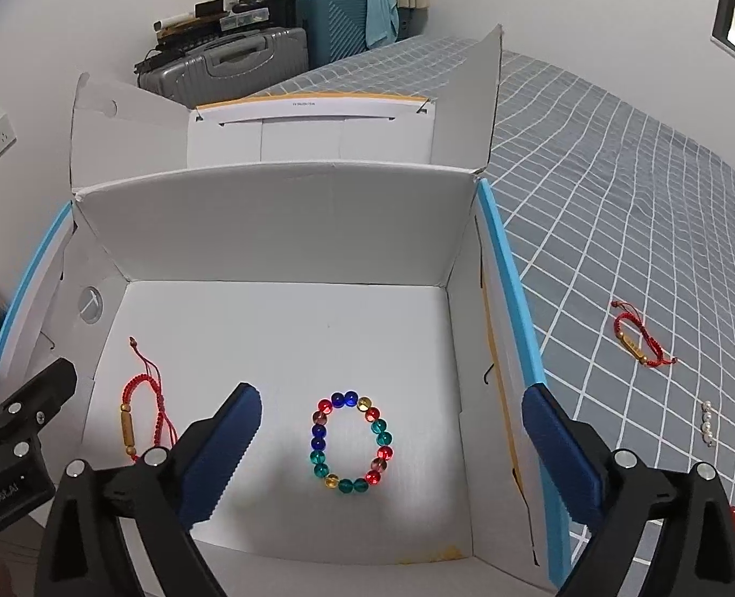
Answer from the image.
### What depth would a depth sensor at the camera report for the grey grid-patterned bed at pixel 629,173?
486 mm

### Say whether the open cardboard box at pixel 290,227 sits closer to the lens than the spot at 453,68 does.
Yes

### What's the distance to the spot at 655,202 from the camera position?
434 mm

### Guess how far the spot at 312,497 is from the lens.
190 mm

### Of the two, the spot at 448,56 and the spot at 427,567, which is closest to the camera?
The spot at 427,567

